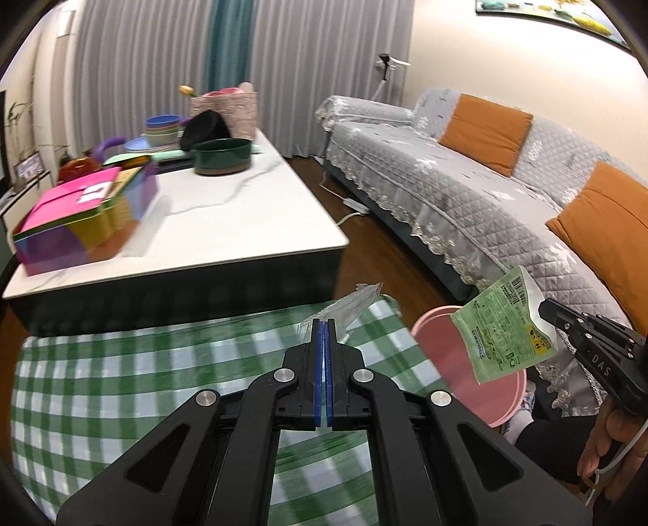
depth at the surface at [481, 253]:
0.63 m
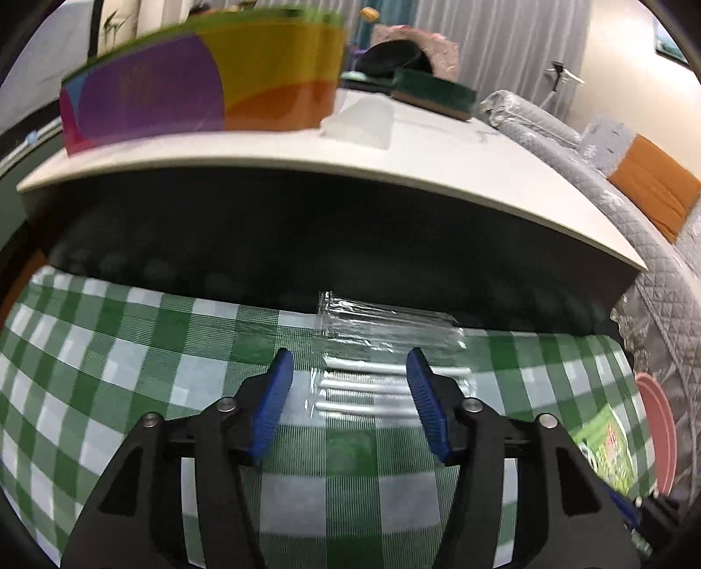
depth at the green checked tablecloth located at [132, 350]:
0.12 m
